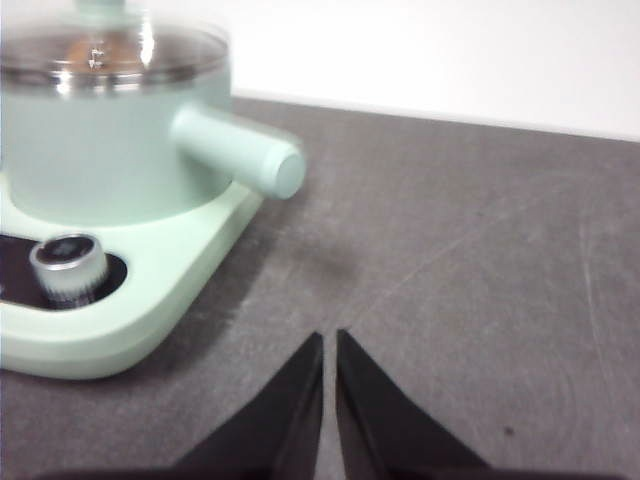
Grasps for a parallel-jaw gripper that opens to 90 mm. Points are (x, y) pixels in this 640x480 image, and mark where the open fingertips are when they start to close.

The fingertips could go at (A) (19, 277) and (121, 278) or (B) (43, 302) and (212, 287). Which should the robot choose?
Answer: A

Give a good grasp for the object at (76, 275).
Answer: [[12, 289], [129, 259]]

